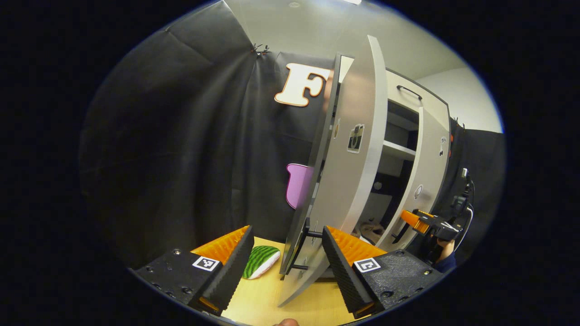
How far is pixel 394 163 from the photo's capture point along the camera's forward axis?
637 millimetres

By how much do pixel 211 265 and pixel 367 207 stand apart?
82.5cm

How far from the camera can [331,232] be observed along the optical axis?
0.130 metres

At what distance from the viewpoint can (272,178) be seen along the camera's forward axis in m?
0.770

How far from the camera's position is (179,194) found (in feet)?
1.352

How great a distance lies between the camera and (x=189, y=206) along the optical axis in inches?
18.49

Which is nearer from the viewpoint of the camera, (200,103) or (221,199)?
(200,103)

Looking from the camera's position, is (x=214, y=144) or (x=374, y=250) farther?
(x=214, y=144)

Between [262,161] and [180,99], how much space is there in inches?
21.00

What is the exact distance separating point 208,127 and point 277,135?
344 mm

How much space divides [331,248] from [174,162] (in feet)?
1.692

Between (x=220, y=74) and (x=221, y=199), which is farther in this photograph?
(x=221, y=199)

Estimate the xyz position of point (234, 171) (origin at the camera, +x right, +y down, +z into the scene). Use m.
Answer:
(-0.330, 0.031, 0.782)

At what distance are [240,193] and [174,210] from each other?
17.41 inches

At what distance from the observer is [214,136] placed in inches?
22.37

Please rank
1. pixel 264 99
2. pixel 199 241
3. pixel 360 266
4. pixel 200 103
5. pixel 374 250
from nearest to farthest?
1. pixel 360 266
2. pixel 374 250
3. pixel 200 103
4. pixel 199 241
5. pixel 264 99

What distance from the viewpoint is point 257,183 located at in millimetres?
783

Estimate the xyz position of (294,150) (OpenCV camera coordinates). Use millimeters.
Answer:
(13, -95, 732)

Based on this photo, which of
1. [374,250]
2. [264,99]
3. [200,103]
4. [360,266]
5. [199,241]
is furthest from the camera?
[264,99]

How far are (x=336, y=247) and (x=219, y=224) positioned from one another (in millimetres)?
810

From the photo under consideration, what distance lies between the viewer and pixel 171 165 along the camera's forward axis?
36.0 cm

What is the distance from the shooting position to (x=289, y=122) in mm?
706

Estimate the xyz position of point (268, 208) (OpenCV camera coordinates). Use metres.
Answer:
(-0.133, 0.276, 0.808)
